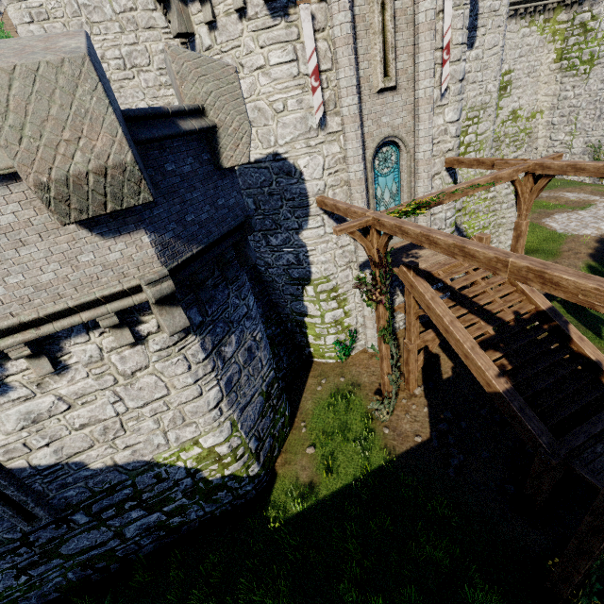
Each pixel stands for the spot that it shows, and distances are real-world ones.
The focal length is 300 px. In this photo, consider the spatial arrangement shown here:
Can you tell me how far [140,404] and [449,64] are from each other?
570 inches

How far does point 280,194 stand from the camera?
10992mm

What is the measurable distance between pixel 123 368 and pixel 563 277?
8.04 meters

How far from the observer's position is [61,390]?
6.26 meters

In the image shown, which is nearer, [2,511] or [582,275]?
[582,275]

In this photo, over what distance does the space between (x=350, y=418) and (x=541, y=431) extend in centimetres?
623

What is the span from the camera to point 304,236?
37.9 feet

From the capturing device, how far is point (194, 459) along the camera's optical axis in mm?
8461

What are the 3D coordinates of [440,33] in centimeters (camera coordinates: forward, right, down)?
(1007, 461, -895)

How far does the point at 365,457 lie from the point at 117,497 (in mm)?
7567

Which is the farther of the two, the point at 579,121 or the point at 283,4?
the point at 579,121

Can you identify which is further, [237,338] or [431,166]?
[431,166]

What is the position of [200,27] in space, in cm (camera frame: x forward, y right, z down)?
(902, -303, -818)

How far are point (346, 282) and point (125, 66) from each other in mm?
10835

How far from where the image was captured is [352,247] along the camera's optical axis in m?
12.3

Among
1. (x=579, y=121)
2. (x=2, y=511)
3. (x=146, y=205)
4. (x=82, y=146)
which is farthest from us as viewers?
(x=579, y=121)

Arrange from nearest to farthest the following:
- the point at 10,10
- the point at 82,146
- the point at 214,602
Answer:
the point at 82,146 → the point at 214,602 → the point at 10,10

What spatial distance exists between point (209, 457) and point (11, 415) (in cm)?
464

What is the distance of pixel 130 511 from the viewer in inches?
330

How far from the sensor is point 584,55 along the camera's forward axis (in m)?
23.7

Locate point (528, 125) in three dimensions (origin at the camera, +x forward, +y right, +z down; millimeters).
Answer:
(27562, 20715, -16064)

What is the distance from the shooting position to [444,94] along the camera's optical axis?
11.0m

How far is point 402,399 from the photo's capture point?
12.2 meters
